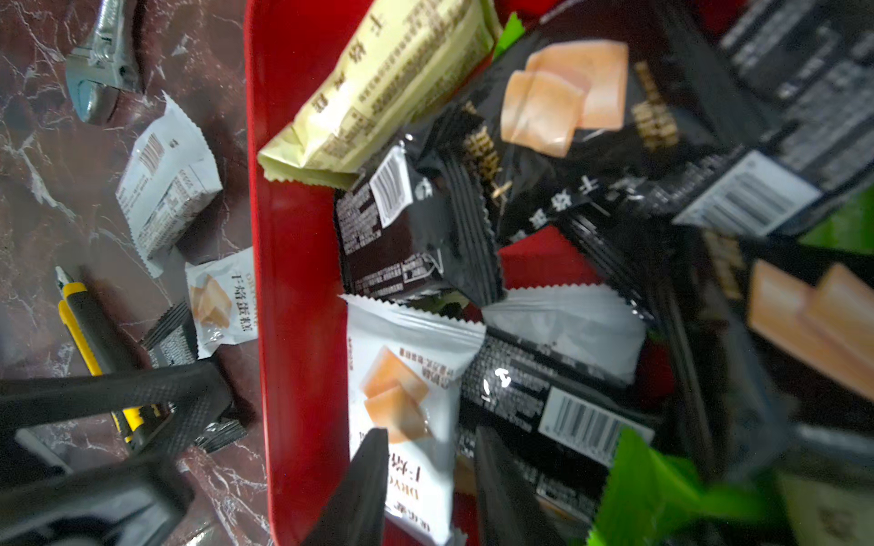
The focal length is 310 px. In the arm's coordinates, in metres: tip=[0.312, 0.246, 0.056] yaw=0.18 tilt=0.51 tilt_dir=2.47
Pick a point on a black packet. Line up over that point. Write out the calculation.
Black packet: pixel (171, 342)
Spot straight below the gripper: (433, 438)
Gap right in the picture ≈ -0.182 m
Gap up in the picture ≈ -0.001 m
Picture right, in the arm's axes = (cos(yaw), sin(yaw)) = (cos(0.18), sin(0.18)) = (0.984, 0.179)
Picture up, in the arm's axes = (-sin(yaw), cos(yaw)) = (-0.179, 0.984)
Move = gap right × picture right + gap up × picture up = -0.182 × (0.984, 0.179) + (-0.001) × (-0.179, 0.984) = (-0.179, -0.034) m
Target = tip + move = (0.312, 0.246) + (-0.179, -0.034) = (0.133, 0.212) m
Distance to move = √((-0.179)² + (-0.034)²) = 0.182 m
Already lined up (within 0.02 m)? 0.182 ≥ 0.02, so no
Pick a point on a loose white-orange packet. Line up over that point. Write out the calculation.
Loose white-orange packet: pixel (221, 303)
Spot straight below the gripper: (433, 438)
Gap right in the picture ≈ -0.130 m
Gap up in the picture ≈ 0.026 m
Picture right, in the arm's axes = (cos(yaw), sin(yaw)) = (cos(0.18), sin(0.18)) = (0.984, 0.179)
Picture up, in the arm's axes = (-sin(yaw), cos(yaw)) = (-0.179, 0.984)
Move = gap right × picture right + gap up × picture up = -0.130 × (0.984, 0.179) + 0.026 × (-0.179, 0.984) = (-0.133, 0.002) m
Target = tip + move = (0.312, 0.246) + (-0.133, 0.002) = (0.179, 0.248) m
Distance to move = √((-0.133)² + 0.002²) = 0.133 m
Already lined up (within 0.02 m)? 0.133 ≥ 0.02, so no
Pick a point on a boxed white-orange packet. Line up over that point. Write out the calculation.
Boxed white-orange packet: pixel (402, 368)
Spot straight below the gripper: (433, 438)
Gap right in the picture ≈ -0.011 m
Gap up in the picture ≈ 0.019 m
Picture right, in the arm's axes = (cos(yaw), sin(yaw)) = (cos(0.18), sin(0.18)) = (0.984, 0.179)
Picture up, in the arm's axes = (-sin(yaw), cos(yaw)) = (-0.179, 0.984)
Move = gap right × picture right + gap up × picture up = -0.011 × (0.984, 0.179) + 0.019 × (-0.179, 0.984) = (-0.014, 0.017) m
Target = tip + move = (0.312, 0.246) + (-0.014, 0.017) = (0.298, 0.263) m
Distance to move = √((-0.014)² + 0.017²) = 0.022 m
Already lined up (within 0.02 m)? 0.022 ≥ 0.02, so no
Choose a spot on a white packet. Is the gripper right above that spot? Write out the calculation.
White packet: pixel (165, 179)
Spot straight below the gripper: (433, 438)
Gap right in the picture ≈ -0.166 m
Gap up in the picture ≈ 0.088 m
Picture right, in the arm's axes = (cos(yaw), sin(yaw)) = (cos(0.18), sin(0.18)) = (0.984, 0.179)
Picture up, in the arm's axes = (-sin(yaw), cos(yaw)) = (-0.179, 0.984)
Move = gap right × picture right + gap up × picture up = -0.166 × (0.984, 0.179) + 0.088 × (-0.179, 0.984) = (-0.179, 0.057) m
Target = tip + move = (0.312, 0.246) + (-0.179, 0.057) = (0.133, 0.303) m
Distance to move = √((-0.179)² + 0.057²) = 0.188 m
Lined up (within 0.02 m)? 0.188 ≥ 0.02, so no
